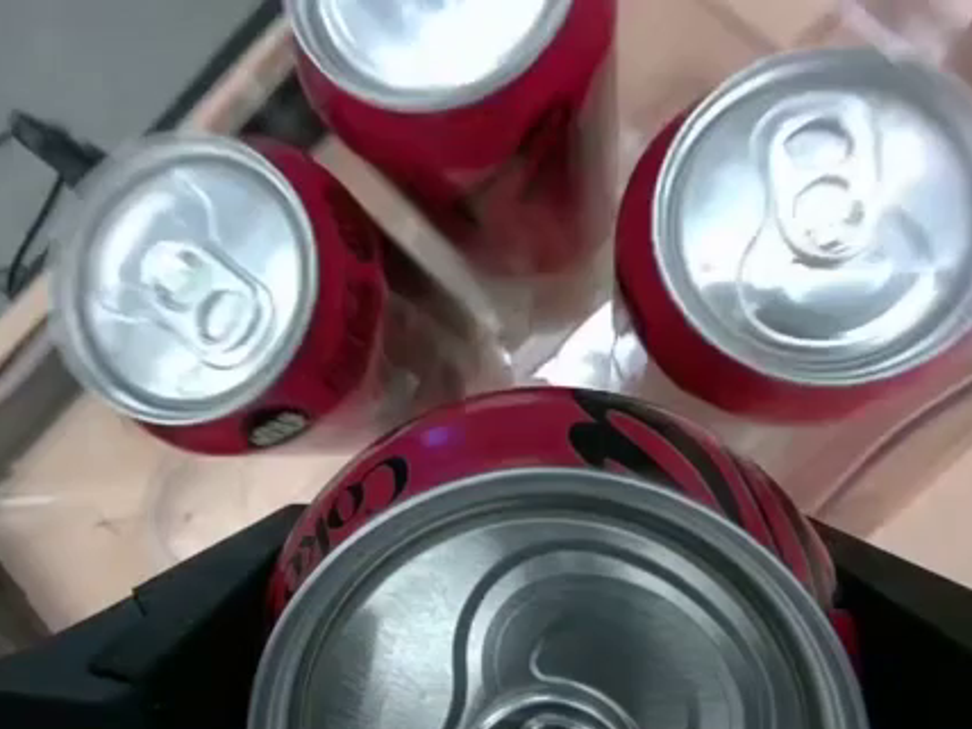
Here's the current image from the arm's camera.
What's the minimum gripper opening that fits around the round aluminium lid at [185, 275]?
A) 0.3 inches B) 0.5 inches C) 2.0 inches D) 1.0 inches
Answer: C) 2.0 inches
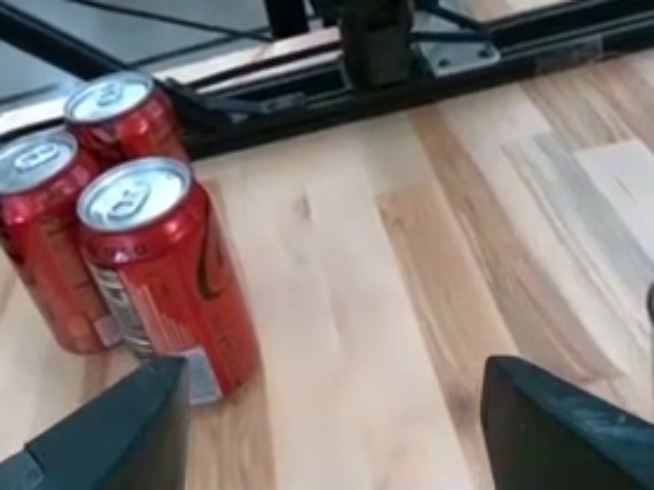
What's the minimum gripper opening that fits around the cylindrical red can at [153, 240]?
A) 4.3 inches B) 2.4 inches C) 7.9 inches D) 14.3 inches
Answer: B) 2.4 inches
